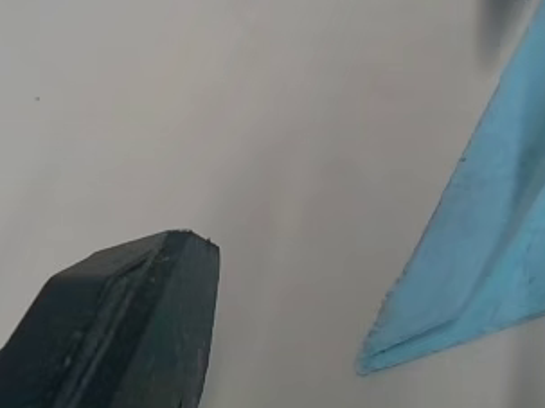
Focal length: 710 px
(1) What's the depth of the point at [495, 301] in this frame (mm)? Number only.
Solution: 166
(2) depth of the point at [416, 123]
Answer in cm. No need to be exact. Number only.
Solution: 20
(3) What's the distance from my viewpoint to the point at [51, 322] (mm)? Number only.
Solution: 72
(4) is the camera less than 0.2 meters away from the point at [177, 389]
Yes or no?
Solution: Yes
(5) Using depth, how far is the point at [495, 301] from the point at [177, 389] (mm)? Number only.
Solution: 104
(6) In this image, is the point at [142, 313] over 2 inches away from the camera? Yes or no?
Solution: Yes
